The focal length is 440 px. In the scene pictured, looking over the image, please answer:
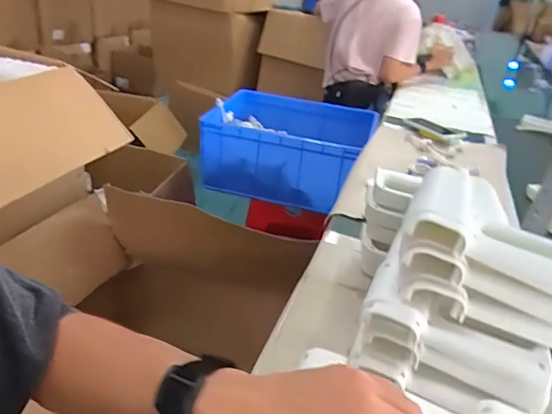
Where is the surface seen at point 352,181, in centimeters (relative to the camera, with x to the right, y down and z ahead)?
(22.0, -7.2, 125.5)

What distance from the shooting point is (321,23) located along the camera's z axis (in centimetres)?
210.7

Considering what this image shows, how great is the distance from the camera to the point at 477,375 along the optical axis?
1.438ft

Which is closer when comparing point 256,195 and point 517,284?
point 517,284

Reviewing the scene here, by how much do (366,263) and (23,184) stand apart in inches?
33.80

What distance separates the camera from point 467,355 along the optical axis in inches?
17.11

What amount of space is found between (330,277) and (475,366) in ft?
0.872

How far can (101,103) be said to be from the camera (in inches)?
40.84

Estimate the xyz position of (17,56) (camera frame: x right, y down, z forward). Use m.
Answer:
(-0.623, -0.364, 1.058)

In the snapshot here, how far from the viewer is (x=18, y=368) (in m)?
0.343

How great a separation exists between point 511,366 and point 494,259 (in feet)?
0.338

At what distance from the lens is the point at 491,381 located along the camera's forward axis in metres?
0.433

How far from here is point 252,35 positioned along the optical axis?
7.343 feet

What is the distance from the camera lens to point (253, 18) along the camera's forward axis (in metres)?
2.210

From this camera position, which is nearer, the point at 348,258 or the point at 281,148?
the point at 348,258

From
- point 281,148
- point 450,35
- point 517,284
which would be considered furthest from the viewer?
point 450,35

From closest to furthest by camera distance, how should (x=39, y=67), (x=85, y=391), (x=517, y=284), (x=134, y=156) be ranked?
(x=85, y=391) < (x=517, y=284) < (x=39, y=67) < (x=134, y=156)

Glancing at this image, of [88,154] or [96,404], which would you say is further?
[88,154]

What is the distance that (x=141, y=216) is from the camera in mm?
1134

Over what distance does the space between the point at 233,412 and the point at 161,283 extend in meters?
0.994

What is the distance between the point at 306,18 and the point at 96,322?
218.3 cm

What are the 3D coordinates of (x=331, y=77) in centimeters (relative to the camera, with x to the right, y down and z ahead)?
(23.5, -54.7, 185.4)

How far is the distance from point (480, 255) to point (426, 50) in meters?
1.745
